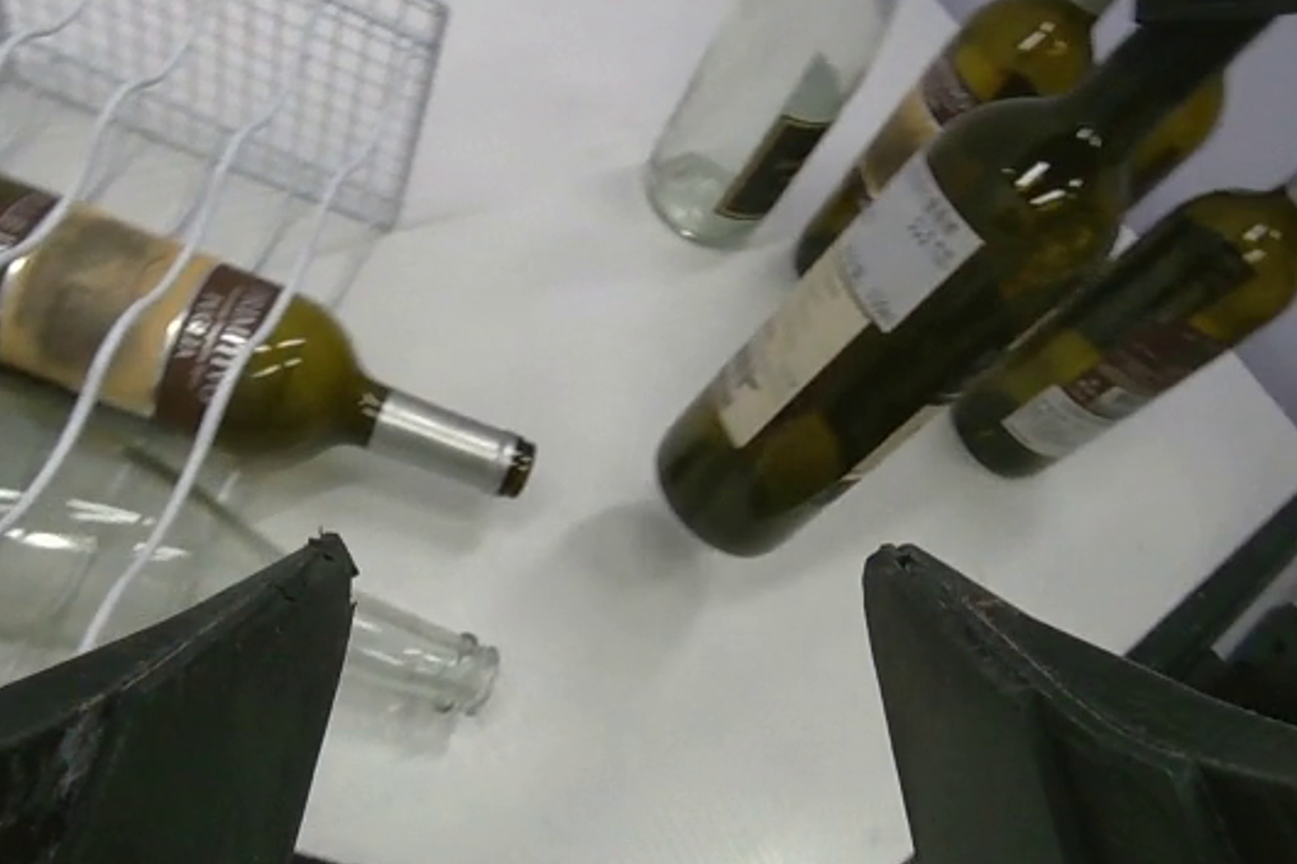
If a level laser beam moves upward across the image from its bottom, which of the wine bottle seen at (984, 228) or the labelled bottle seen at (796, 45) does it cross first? the wine bottle
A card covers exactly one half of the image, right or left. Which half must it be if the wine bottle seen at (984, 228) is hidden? right
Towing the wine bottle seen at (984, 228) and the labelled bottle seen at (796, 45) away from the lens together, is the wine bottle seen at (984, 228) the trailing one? yes
